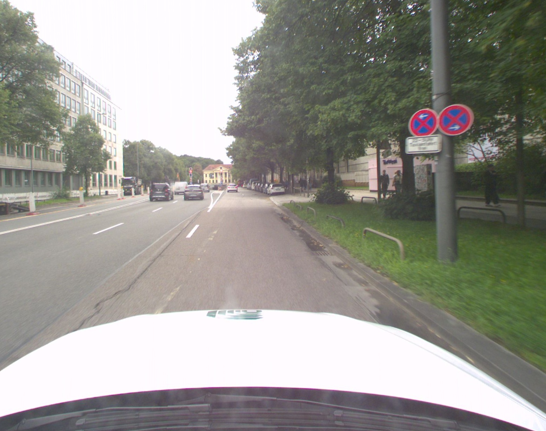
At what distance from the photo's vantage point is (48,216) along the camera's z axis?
1689 cm

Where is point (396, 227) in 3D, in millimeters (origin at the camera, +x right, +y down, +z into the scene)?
(3073, 253, 9209)

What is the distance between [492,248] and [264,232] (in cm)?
585

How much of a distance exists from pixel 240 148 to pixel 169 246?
1323 inches

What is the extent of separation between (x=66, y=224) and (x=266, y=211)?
9966 millimetres

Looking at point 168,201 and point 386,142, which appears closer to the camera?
point 386,142

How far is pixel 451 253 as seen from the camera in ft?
17.2

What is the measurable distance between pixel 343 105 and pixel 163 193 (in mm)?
23107

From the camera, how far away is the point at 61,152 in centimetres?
4079

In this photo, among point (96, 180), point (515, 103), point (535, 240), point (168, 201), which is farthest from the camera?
point (96, 180)

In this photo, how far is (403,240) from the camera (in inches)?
274

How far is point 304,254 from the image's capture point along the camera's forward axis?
7578mm

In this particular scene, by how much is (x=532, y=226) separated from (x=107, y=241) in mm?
11052

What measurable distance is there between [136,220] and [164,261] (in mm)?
8141

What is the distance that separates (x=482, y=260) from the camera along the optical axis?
5.43 m

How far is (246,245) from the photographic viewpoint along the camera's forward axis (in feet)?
27.6

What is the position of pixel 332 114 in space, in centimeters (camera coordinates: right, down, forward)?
(142, -252, 852)

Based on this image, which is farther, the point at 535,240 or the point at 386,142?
the point at 386,142

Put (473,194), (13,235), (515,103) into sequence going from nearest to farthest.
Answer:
(515,103) < (13,235) < (473,194)

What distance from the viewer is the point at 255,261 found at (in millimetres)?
6707

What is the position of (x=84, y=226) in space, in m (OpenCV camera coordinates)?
(-7.10, 0.42, 11.92)

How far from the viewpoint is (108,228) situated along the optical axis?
11206mm

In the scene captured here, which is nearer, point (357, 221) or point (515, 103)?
point (515, 103)
